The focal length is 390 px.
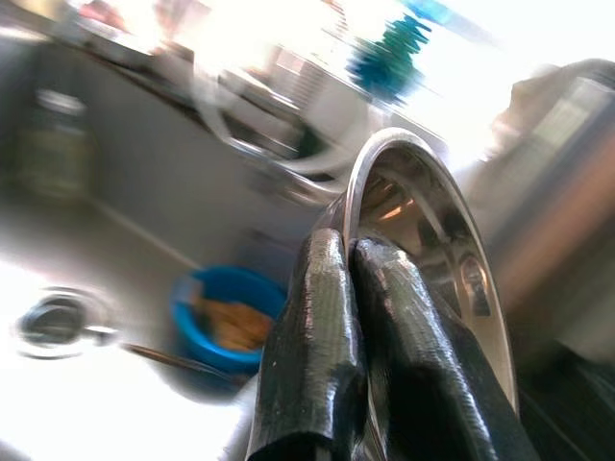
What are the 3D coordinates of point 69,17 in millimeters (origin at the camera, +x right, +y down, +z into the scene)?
(-336, -294, 541)

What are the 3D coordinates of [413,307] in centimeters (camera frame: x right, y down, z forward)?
(1.8, 1.4, 6.4)

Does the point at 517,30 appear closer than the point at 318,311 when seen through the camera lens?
No

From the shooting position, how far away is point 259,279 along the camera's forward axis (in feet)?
1.949

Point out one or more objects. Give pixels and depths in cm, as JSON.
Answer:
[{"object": "small steel bowl", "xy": [462, 280], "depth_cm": 19.3}]

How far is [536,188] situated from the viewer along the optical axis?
0.271 metres

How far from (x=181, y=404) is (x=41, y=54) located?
0.519 meters

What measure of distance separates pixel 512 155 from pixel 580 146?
92 millimetres

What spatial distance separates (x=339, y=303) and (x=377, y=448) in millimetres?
28

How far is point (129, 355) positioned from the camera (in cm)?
47.3

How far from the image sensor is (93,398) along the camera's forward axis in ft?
1.367

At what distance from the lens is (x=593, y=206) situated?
0.823 ft

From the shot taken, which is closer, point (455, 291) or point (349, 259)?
point (349, 259)

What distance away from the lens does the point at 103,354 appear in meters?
0.461

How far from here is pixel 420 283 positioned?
70mm

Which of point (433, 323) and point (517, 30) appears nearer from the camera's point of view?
point (433, 323)

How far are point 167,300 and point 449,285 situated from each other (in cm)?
47.5

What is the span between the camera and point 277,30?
0.498 m
